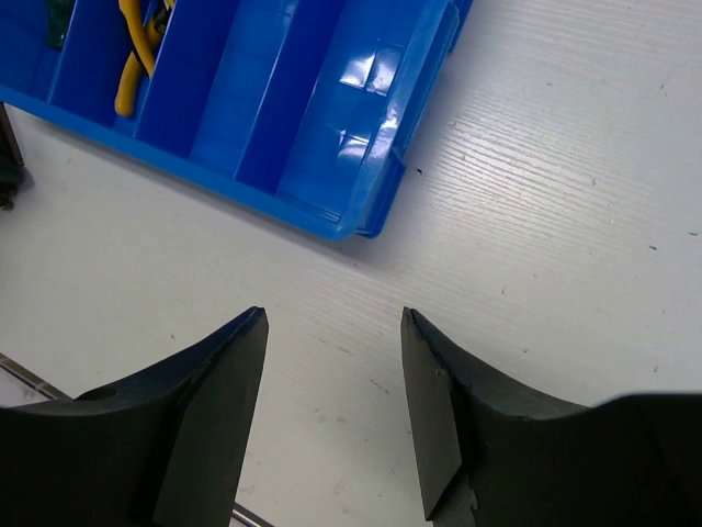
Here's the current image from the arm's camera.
(1) Where along the depth axis is the pliers at [147, 37], counting from the camera, in cm? Number only.
Solution: 33.1
(2) Does the pliers at [147, 37] lie on the left-hand or right-hand side of the gripper?
Solution: left
